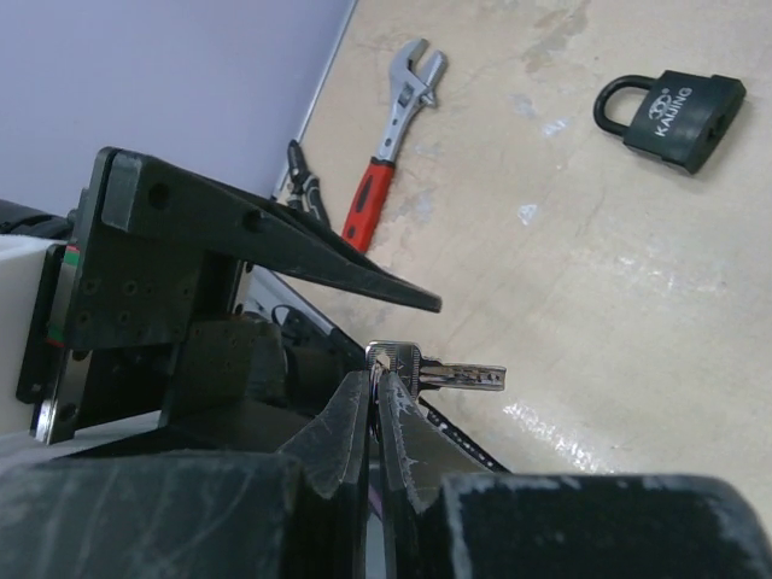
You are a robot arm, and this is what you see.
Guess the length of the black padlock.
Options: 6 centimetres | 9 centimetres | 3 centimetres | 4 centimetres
9 centimetres
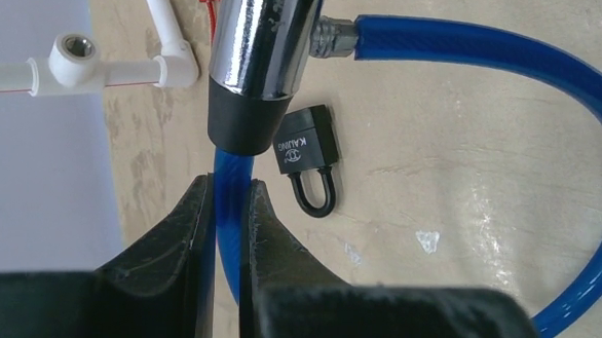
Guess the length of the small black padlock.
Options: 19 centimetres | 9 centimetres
9 centimetres
